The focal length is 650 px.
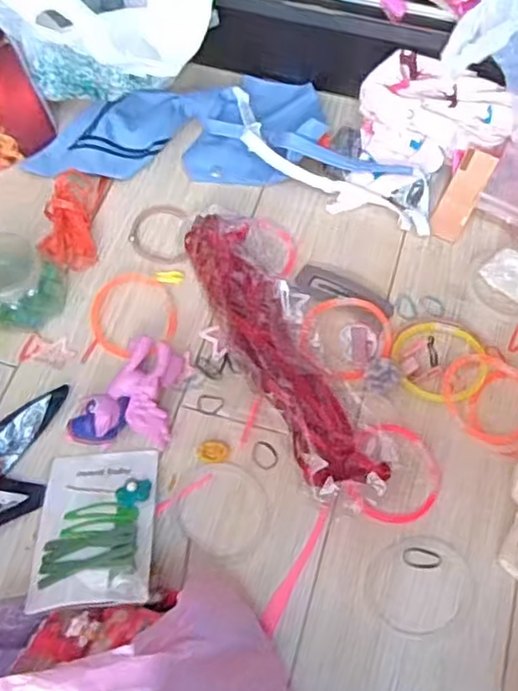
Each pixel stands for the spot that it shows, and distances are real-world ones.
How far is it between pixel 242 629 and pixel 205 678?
66mm

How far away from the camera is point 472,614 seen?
424 millimetres

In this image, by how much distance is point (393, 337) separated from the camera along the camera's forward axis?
50.9 centimetres

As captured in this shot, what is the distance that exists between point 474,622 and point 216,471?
20.0 cm

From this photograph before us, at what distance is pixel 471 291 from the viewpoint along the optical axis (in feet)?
1.71

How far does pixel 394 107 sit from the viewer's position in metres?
0.56

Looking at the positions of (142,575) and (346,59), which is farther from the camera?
(346,59)

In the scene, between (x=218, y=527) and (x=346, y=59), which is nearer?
(x=218, y=527)

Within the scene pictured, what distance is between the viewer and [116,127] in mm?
601

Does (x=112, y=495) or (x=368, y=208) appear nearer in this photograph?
(x=112, y=495)

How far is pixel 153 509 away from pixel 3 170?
1.105 ft

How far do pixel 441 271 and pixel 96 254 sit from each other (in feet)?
0.94

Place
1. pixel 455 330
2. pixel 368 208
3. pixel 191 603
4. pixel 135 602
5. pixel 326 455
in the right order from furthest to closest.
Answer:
pixel 368 208 > pixel 455 330 > pixel 326 455 > pixel 135 602 > pixel 191 603

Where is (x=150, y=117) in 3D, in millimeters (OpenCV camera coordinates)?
(-97, -207, 603)

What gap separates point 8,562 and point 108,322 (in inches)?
7.27

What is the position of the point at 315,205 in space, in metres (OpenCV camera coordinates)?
(0.050, -0.121, 0.564)

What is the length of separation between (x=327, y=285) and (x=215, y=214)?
0.357ft

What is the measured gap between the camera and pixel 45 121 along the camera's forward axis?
1.955 feet

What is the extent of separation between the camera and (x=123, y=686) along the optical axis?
0.880ft

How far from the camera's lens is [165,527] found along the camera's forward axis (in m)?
0.45

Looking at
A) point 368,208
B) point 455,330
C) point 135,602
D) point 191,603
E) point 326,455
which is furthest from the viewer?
point 368,208

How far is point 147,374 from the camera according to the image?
483 mm

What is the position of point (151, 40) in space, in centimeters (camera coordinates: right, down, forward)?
(-6.9, -19.9, 43.3)
